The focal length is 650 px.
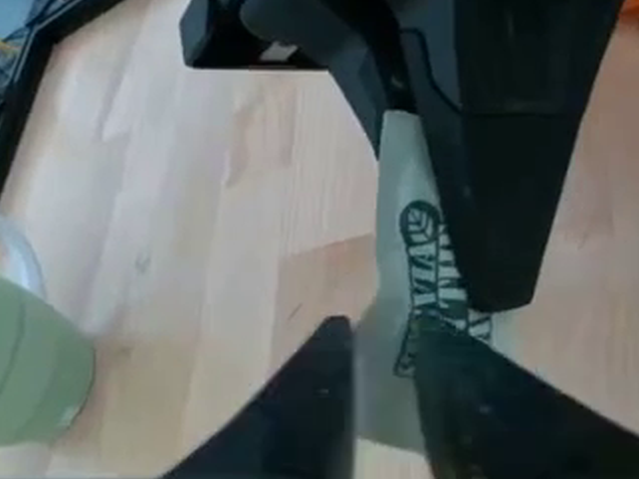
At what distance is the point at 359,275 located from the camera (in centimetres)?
26.2

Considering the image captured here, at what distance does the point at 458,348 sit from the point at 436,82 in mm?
46

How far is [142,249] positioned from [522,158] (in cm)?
28.3

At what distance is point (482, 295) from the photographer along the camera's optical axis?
115 mm

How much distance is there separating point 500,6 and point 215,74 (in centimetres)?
30.4

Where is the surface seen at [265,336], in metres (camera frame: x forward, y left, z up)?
(0.278, 0.023, -0.042)

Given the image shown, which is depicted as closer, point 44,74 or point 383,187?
point 383,187

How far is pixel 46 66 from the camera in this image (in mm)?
571

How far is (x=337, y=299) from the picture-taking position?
263 mm

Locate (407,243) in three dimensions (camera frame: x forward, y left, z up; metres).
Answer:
(0.117, -0.016, -0.001)

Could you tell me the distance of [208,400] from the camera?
282mm

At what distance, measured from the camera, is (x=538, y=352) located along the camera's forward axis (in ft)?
0.673

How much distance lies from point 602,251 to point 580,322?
2.5cm

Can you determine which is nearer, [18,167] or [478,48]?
[478,48]

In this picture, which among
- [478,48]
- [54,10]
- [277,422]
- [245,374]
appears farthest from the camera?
[54,10]

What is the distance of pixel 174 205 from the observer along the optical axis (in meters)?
0.360

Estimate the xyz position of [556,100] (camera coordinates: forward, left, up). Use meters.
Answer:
(0.114, -0.042, 0.025)

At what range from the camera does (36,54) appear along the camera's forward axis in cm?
56.8

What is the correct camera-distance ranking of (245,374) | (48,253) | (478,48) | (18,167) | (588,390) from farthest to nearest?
(18,167) → (48,253) → (245,374) → (588,390) → (478,48)

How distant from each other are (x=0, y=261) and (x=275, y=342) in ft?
0.933

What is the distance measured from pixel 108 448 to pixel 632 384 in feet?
0.765

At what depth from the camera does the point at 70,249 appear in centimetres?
40.8

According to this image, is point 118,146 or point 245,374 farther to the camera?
point 118,146
